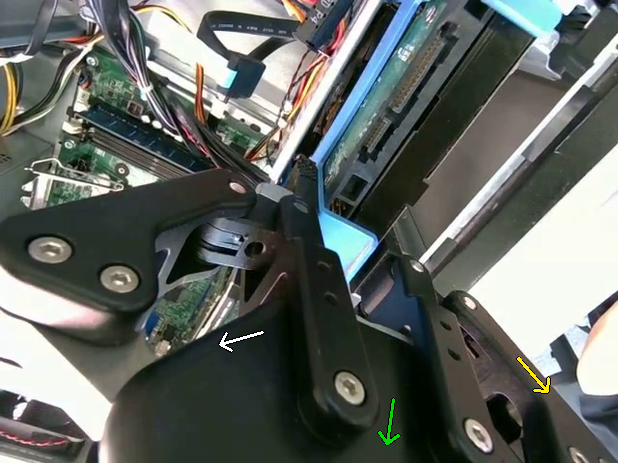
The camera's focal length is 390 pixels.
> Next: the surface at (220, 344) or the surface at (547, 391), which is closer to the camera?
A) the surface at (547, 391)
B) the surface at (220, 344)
B
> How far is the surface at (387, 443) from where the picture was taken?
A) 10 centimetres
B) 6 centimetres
B
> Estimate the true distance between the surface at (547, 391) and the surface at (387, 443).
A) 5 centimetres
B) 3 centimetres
A
